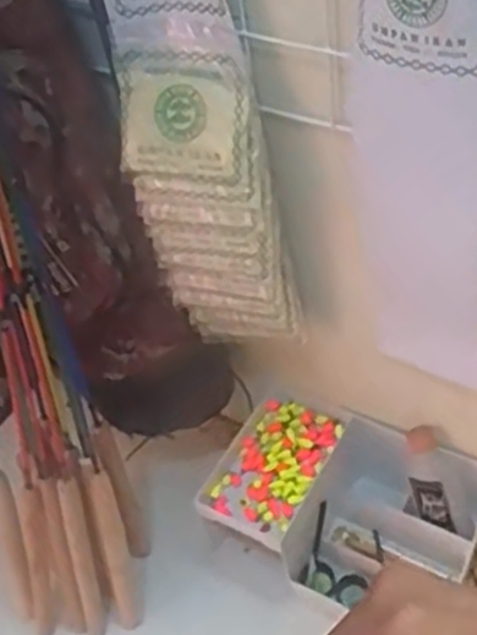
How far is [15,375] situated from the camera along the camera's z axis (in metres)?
0.656

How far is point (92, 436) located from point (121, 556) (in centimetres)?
10.5

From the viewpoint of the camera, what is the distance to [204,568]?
2.820 feet

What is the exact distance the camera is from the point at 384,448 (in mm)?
789

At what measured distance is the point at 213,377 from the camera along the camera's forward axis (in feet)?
2.624

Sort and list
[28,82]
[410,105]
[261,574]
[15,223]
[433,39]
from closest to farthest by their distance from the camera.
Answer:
1. [433,39]
2. [410,105]
3. [28,82]
4. [15,223]
5. [261,574]

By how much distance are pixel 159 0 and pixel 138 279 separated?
213 mm

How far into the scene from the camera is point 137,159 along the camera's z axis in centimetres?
59.4

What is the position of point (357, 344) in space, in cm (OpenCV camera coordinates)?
(10.3, 2.3, 74.0)

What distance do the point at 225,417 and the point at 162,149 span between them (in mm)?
373

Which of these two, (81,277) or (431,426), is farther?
(431,426)

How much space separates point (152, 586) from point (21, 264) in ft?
1.226

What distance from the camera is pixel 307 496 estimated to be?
2.503 ft

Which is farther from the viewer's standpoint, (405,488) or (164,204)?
(405,488)

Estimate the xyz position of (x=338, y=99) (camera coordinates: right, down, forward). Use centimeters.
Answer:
(6.5, -14.2, 54.4)

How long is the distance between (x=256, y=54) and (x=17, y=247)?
0.731 ft

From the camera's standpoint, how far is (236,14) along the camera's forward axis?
53.2 centimetres

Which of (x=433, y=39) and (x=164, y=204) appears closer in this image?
(x=433, y=39)

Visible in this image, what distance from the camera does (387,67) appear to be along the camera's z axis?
480mm

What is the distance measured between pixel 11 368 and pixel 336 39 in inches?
13.33

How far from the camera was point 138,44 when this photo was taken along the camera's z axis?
1.859 ft

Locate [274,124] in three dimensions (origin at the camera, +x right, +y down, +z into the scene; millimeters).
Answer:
(25, -135, 588)

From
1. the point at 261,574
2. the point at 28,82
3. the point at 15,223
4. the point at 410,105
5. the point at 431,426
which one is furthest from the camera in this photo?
the point at 261,574
